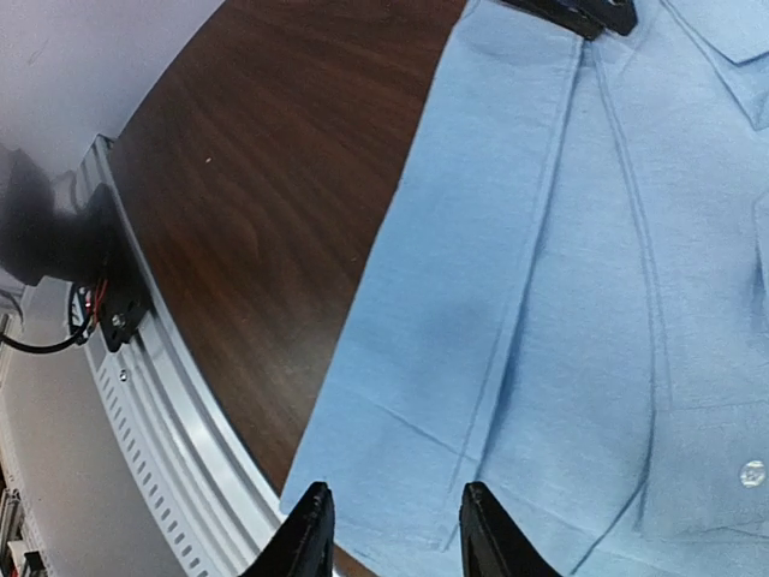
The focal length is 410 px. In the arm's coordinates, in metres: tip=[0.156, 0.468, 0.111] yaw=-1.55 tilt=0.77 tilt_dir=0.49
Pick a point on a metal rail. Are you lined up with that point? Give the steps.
Metal rail: at (156, 409)
Going straight down, the gripper lands at: (477, 452)
Error right in the picture ≈ -0.238 m
Error up in the picture ≈ 0.009 m
Picture right, in the arm's axes = (cos(yaw), sin(yaw)) = (cos(-1.55), sin(-1.55)) = (0.021, -1.000)
Picture up, in the arm's axes = (-sin(yaw), cos(yaw)) = (1.000, 0.021)
Move = error right × picture right + error up × picture up = -0.238 × (0.021, -1.000) + 0.009 × (1.000, 0.021) = (0.004, 0.238) m
Target = tip + move = (0.156, 0.468) + (0.004, 0.238) = (0.160, 0.706) m
Length of the move = √(0.004² + 0.238²) = 0.238 m
Lined up (within 0.02 m)? 0.238 ≥ 0.02, so no
